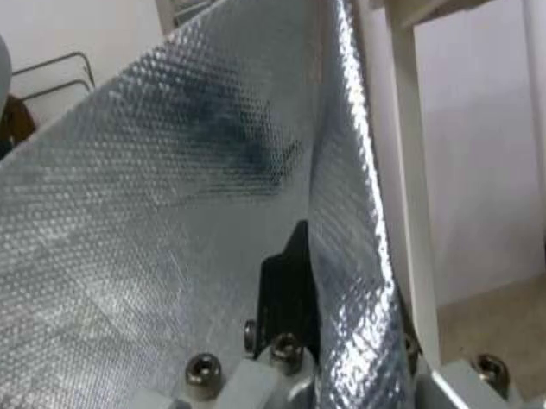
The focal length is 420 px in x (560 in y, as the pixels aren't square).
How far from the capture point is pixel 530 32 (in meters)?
1.28

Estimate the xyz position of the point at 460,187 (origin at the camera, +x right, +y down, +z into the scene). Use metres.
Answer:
(0.592, -0.039, 1.320)

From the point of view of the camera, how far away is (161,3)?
3246mm

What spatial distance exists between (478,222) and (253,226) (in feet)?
4.43

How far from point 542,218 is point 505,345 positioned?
418 mm

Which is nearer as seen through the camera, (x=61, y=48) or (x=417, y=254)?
(x=417, y=254)

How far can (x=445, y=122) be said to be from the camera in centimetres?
129.9

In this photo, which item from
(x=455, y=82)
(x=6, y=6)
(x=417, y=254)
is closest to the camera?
(x=417, y=254)

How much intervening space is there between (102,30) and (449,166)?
8.473ft

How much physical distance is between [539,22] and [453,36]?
0.811 feet

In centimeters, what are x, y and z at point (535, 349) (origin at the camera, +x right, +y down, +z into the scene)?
(68.1, 28.4, 105.9)

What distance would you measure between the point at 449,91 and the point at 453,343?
572mm

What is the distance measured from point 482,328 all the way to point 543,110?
0.55m

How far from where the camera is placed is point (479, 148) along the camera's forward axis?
51.44 inches

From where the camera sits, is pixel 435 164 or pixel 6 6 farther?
pixel 6 6

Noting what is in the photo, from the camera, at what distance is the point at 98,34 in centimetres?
302.0

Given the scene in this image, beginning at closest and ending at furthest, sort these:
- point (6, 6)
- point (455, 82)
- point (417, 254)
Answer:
point (417, 254), point (455, 82), point (6, 6)

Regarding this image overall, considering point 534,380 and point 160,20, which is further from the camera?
point 160,20

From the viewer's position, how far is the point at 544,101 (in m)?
1.27

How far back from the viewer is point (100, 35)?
9.919 ft

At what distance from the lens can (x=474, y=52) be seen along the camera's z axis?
4.183 ft

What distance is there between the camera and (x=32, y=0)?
296.4 cm

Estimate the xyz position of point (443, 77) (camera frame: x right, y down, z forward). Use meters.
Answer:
(0.521, -0.291, 1.284)
